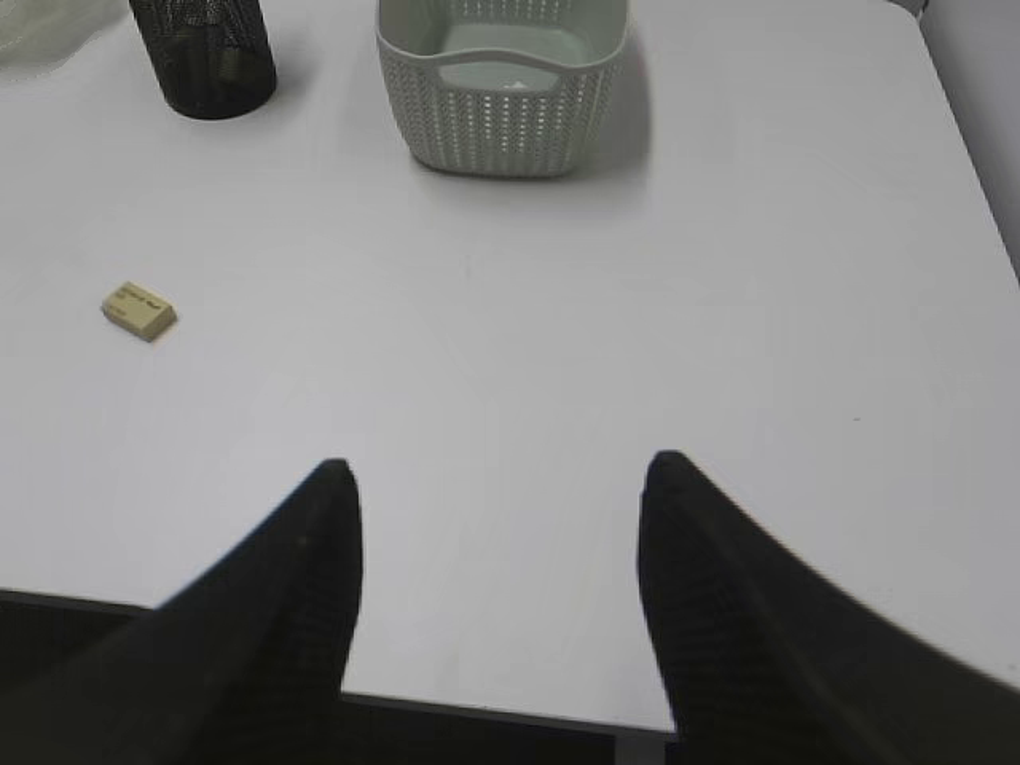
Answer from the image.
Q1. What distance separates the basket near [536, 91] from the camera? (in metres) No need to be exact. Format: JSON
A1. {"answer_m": 0.43}

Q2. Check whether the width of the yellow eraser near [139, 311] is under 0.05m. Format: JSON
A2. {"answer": true}

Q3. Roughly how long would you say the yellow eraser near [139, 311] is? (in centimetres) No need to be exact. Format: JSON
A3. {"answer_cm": 3}

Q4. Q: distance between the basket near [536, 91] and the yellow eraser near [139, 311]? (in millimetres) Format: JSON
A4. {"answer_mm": 240}

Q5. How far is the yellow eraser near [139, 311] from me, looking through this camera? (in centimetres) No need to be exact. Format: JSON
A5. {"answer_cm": 40}

